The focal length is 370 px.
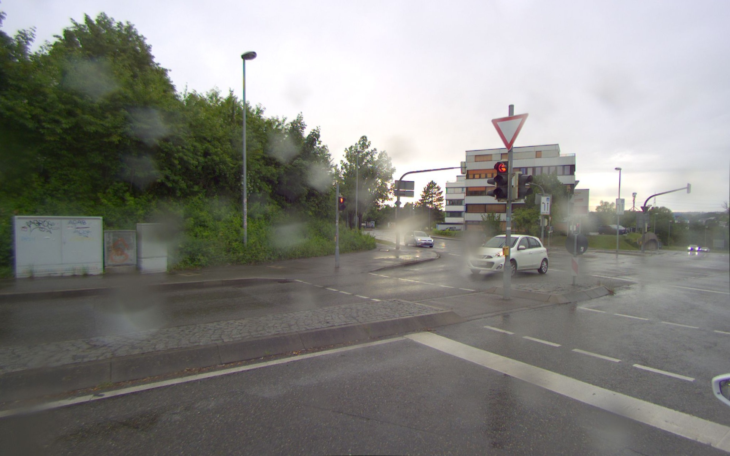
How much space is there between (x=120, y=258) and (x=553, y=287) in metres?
11.7

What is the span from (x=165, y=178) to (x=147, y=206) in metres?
2.36

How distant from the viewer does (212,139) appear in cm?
1740

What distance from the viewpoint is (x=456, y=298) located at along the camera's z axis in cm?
835

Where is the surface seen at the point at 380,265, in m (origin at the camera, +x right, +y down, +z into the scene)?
(0.51, 1.34, 15.19)

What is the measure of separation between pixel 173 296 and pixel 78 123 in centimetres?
631

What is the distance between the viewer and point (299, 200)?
965 inches

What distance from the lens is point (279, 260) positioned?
54.8ft

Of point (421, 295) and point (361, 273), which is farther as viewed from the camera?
point (361, 273)

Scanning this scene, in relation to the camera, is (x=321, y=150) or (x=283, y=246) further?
(x=321, y=150)

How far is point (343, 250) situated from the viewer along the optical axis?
21405 mm

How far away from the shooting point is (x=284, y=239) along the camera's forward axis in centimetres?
1752

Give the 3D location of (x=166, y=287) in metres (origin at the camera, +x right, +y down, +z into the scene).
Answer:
(-4.94, 1.33, 9.20)

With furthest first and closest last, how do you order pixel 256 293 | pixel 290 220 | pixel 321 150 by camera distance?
pixel 321 150
pixel 290 220
pixel 256 293

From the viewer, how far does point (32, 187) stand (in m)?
12.5

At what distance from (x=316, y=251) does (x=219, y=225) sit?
5634 mm

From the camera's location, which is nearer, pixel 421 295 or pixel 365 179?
pixel 421 295

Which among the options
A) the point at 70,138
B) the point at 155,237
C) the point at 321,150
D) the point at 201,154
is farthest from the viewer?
the point at 321,150

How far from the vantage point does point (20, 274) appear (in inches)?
375

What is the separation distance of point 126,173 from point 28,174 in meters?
2.83

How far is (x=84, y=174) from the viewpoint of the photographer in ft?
42.6

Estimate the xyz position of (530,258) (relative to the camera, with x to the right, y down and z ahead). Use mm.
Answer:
(6383, 1039, 14629)

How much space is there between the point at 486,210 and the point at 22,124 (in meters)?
63.7
